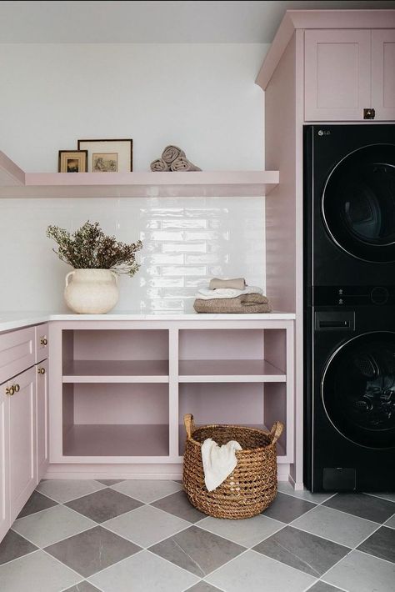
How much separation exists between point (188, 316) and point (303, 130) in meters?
1.07

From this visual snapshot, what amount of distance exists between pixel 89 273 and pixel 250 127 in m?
1.44

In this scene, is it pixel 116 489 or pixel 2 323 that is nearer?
pixel 2 323

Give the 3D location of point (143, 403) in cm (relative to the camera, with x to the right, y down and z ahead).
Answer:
(-34, 68, 308)

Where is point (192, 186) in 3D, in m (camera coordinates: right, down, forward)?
(-0.03, -0.62, 2.77)

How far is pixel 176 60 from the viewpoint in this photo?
3.10 meters

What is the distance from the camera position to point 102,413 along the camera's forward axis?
3074 mm

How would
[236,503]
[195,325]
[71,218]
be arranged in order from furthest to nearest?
1. [71,218]
2. [195,325]
3. [236,503]

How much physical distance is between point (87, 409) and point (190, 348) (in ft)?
2.46

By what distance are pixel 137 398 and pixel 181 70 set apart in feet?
6.86

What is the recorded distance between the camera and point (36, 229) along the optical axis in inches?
121

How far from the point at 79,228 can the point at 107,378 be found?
1079 millimetres

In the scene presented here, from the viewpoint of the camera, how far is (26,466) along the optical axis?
202 cm

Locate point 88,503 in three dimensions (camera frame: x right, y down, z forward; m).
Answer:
(-0.50, 0.95, 2.24)

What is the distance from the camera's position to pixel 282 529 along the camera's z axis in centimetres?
199

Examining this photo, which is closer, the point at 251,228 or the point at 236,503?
the point at 236,503

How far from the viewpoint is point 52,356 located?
2469 millimetres

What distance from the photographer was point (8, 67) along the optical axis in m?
3.07

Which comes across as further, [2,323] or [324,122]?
[324,122]

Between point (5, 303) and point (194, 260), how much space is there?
1213 mm

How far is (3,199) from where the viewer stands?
3.06 metres

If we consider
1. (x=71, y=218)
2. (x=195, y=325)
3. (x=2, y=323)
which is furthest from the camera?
(x=71, y=218)

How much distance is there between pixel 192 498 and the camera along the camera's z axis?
2156 mm
